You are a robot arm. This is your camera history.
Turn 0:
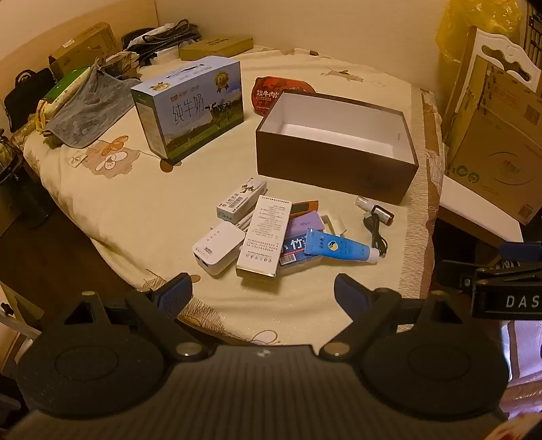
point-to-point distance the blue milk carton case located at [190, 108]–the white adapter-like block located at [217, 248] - 0.362 metres
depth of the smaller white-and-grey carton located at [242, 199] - 0.478 metres
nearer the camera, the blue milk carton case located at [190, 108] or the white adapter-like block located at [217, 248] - the white adapter-like block
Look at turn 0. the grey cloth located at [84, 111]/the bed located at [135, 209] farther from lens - the grey cloth
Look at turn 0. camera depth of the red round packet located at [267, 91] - 0.706 metres
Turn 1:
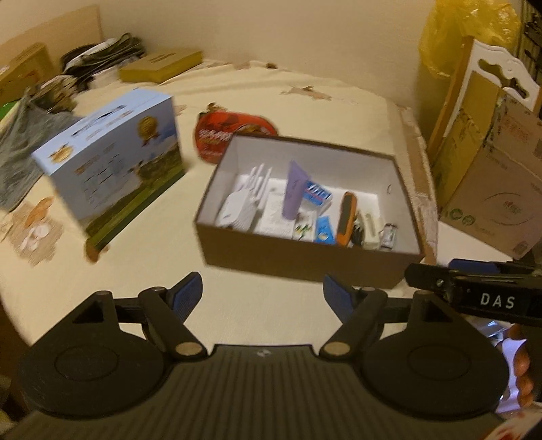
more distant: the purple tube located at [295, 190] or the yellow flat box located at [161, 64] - the yellow flat box
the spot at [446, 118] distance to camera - 0.599 metres
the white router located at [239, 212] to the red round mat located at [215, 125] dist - 0.239 metres
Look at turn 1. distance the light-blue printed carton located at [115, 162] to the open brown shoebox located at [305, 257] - 0.350 metres
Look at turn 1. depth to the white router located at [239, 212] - 0.430 metres
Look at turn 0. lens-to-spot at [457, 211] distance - 0.579 metres
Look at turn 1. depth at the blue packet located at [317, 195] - 0.497 metres
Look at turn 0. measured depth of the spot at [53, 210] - 1.181 metres
